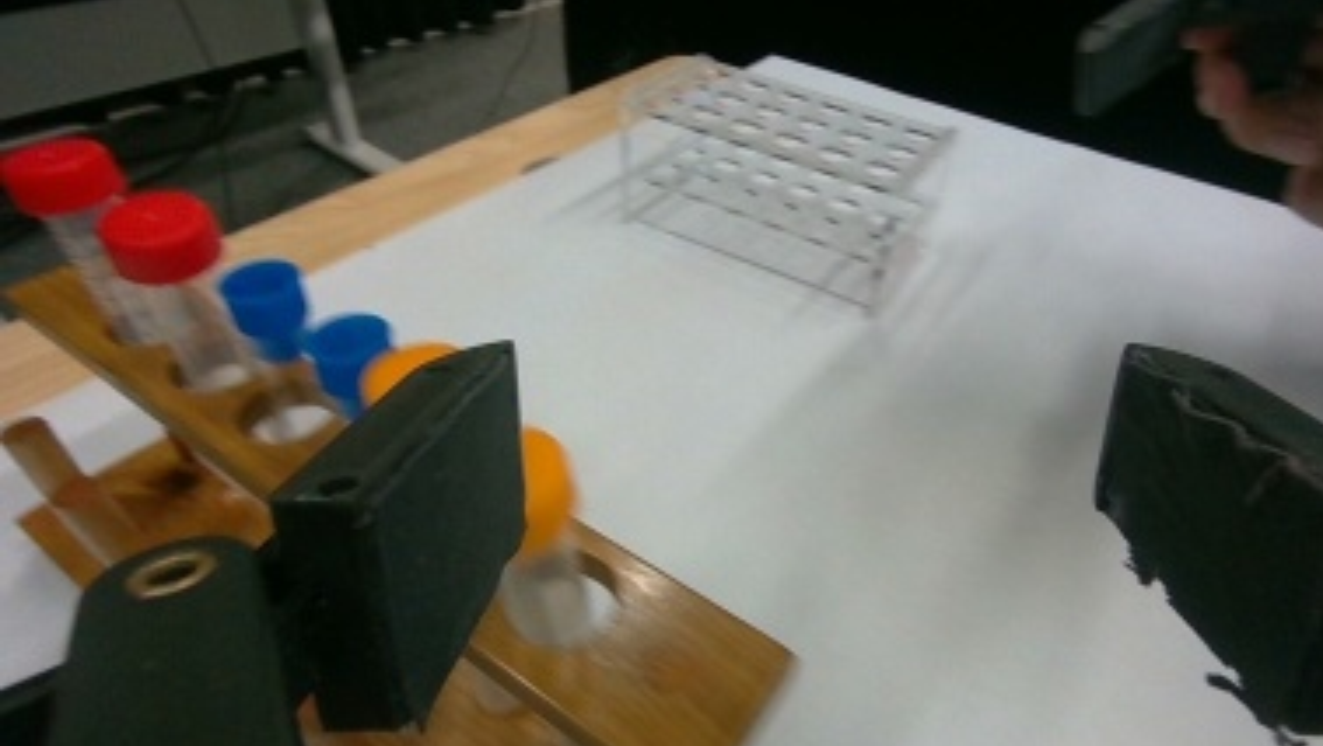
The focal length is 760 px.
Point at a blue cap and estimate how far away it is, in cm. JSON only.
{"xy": [260, 285], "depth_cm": 16.8}
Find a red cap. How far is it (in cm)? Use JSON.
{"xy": [155, 229], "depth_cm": 16.2}
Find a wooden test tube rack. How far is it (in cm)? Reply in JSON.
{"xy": [656, 695], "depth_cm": 14.1}
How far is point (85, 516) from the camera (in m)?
0.180
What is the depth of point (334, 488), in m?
0.064
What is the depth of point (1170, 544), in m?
0.081
